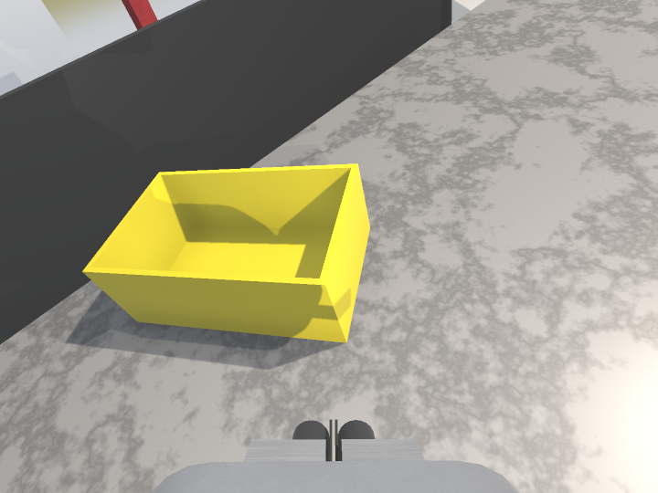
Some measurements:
I need to know: is the surface at <396, 11> nearer the camera than the bin near <241, 241> is?
1) No 2) Yes
Answer: 1
What's the length of the vector from the bin near <241, 241> to the surface at <365, 36>?
1) 2.77 m 2) 1.25 m 3) 1.86 m 4) 0.84 m
Answer: 4
For this image, determine the depth of the surface at <185, 110>.
1) 0.77 m 2) 1.94 m 3) 1.22 m 4) 3.09 m
Answer: 1
Straight-line distance, the surface at <140, 2> to the surface at <185, 110>?
1) 3.27 m 2) 0.82 m 3) 0.41 m 4) 1.64 m
Answer: 2
When you look at this picture and think about how far things are from the camera, which would you say is nearer, the surface at <498, 324> or the surface at <140, 2>?
1) the surface at <140, 2> 2) the surface at <498, 324>
Answer: 2
From the camera's point of view, is the surface at <365, 36> or the surface at <279, 431> farther away?
1) the surface at <365, 36> 2) the surface at <279, 431>
Answer: 1
How far is the surface at <439, 117> from where the picture was taken?
1) 0.24 m 2) 0.47 m 3) 0.06 m 4) 0.13 m
Answer: 2
